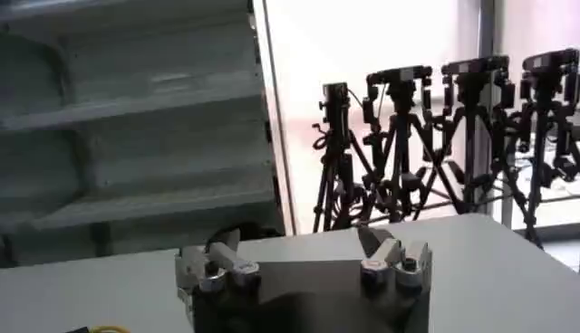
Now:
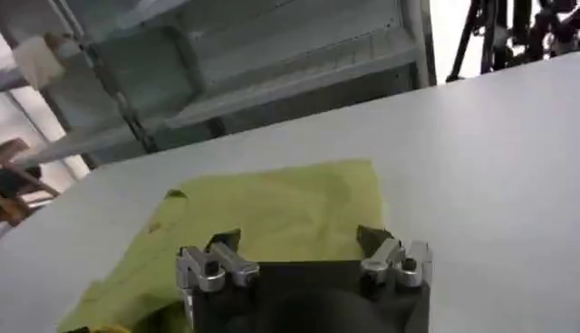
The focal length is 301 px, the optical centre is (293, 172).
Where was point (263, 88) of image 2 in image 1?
[145, 201]
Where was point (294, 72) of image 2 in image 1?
[179, 191]
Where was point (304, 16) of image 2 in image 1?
[200, 144]
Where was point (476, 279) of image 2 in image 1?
out of view
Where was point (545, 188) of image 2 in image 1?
out of view
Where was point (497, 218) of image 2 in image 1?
out of view
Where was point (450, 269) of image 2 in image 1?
out of view
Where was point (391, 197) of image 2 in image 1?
out of view
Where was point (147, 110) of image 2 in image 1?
[12, 208]
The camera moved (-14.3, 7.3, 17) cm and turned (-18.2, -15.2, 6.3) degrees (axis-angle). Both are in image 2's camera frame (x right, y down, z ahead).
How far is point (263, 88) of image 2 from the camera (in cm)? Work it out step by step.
In image 1: (145, 201)
Lens distortion: small
Corrected for the turn = (145, 201) rotated by (18.2, 15.2, -6.3) degrees = (232, 116)
Parallax in x = 232 - 263 = -31 px
Pixels from centre = 232 - 293 = -61 px
Depth = (focal length · move right - pixels from centre · move ahead) / parallax = (301 · (-14.3) - (-61) · 17) / (-31) = (-4304.3 - (-1037)) / (-31) = -3267.3 / (-31) = 105.4 cm
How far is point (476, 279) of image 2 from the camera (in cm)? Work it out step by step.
In image 1: out of view, so can't triangulate
Depth by eye ≈ 17.9 cm
